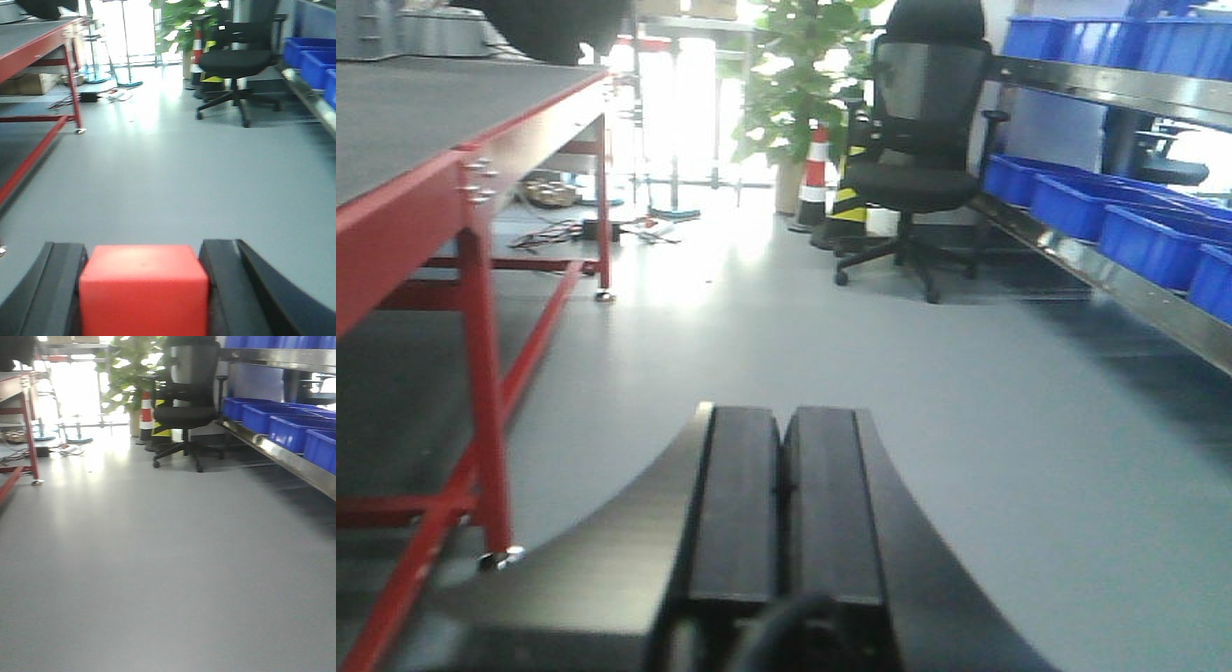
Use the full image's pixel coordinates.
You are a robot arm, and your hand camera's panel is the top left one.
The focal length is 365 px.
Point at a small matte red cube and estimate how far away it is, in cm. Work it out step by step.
Pixel: (142, 303)
Endpoints: (79, 300), (208, 300)
Size in pixels = 208 - 79 = 129 px
Real size ≈ 3.2 cm
Depth = focal length * real size / size in pixels = 365 * 3.2 / 129 = 9.1 cm
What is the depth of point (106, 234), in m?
1.713
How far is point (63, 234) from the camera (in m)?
1.739
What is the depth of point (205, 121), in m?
2.764
